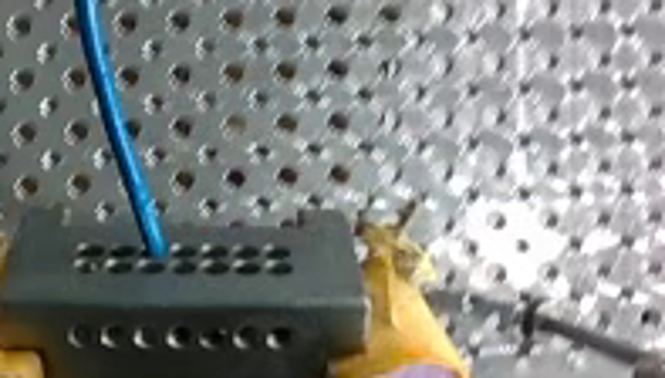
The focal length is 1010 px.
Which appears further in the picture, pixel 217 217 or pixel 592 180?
pixel 592 180

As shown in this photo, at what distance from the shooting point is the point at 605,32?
411 millimetres

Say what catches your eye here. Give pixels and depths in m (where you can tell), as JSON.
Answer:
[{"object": "blue cable", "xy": [92, 25]}, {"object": "perforated table", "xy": [484, 59], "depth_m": 0.403}, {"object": "grey connector", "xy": [177, 264]}]

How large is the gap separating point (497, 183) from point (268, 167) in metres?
0.089

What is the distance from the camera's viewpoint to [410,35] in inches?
15.69

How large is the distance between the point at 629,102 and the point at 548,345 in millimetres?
99

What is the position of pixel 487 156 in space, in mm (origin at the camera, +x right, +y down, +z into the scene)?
(59, -12, 405)

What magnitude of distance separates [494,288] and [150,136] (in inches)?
5.76

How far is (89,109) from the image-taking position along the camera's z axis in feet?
1.234

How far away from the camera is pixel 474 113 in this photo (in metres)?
0.403

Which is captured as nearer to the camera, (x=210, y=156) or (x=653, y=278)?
(x=210, y=156)

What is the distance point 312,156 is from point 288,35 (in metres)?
0.047

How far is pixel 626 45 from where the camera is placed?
16.24 inches

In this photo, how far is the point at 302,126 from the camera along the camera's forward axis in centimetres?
39.1

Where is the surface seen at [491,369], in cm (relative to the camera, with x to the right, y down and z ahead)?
(6.1, 7.1, 40.8)

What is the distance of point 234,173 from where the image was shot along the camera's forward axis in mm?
390

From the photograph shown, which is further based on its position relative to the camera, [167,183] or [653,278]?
[653,278]

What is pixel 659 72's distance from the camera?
41.5 centimetres
